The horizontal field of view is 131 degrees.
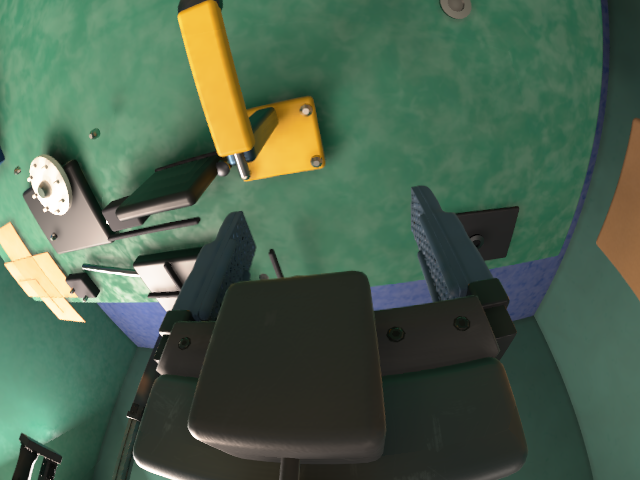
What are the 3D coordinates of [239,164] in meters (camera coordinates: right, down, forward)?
(-0.068, -0.064, 0.223)

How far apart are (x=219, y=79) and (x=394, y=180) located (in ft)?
0.948

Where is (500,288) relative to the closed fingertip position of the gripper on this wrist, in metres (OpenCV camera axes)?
(0.055, 0.028, -0.080)

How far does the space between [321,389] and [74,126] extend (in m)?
0.565

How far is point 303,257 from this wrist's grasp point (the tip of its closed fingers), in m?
0.338

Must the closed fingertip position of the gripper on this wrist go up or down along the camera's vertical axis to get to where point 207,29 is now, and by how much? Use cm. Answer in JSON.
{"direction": "up", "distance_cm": 14.0}

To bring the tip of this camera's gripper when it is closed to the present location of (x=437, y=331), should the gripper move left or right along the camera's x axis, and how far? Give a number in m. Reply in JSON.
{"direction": "right", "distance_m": 0.025}

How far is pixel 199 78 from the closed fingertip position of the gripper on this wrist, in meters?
0.147

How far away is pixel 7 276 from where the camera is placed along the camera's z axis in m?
1.039

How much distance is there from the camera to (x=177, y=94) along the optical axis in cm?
31.6

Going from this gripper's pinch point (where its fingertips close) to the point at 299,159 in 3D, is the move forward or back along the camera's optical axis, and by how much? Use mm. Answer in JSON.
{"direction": "forward", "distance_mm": 201}

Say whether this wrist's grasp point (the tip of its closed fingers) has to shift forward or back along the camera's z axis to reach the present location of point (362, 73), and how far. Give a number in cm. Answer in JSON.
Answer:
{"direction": "forward", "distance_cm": 14.5}

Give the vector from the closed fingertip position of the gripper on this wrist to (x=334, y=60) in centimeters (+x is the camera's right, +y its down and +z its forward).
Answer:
(1.3, -20.9, 13.6)

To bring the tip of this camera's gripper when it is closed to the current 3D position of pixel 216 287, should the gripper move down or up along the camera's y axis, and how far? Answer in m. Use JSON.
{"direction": "down", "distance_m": 0.032}

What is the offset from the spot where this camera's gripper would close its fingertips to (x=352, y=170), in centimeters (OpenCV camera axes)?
(4.2, -8.7, 23.0)

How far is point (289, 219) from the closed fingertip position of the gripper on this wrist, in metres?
0.291

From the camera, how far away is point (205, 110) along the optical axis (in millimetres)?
190

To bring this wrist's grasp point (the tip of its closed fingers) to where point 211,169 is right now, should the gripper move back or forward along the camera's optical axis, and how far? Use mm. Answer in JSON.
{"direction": "forward", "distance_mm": 164}

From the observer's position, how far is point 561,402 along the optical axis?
121.2cm

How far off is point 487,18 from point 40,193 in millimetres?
778
